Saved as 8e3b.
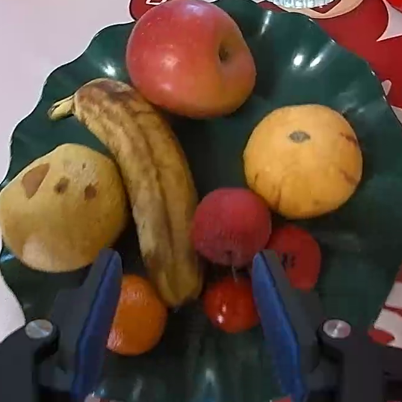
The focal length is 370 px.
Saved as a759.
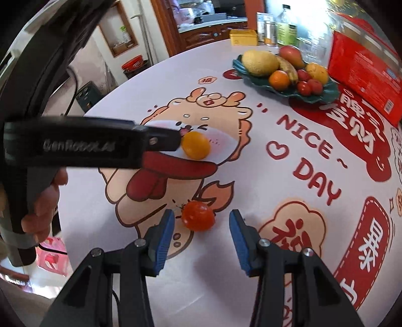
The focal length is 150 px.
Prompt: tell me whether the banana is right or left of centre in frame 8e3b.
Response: left

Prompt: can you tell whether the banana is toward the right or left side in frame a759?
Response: right

